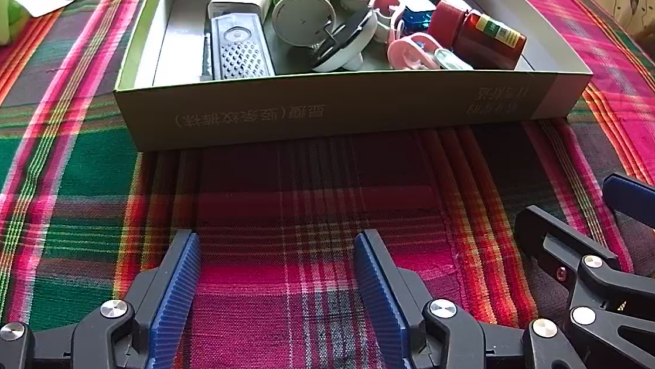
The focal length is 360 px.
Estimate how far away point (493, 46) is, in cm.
16.8
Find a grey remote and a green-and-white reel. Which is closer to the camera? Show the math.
Grey remote: pixel (239, 47), depth ≈ 16.2 cm
Green-and-white reel: pixel (303, 14), depth ≈ 18.4 cm
Comparison: 16.2 < 18.4
Closer to the camera: grey remote
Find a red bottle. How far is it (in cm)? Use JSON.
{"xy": [476, 32], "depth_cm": 17.2}
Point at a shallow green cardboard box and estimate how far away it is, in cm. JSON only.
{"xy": [335, 111], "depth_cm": 14.5}
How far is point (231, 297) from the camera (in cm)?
11.6
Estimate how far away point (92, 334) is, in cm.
6.4
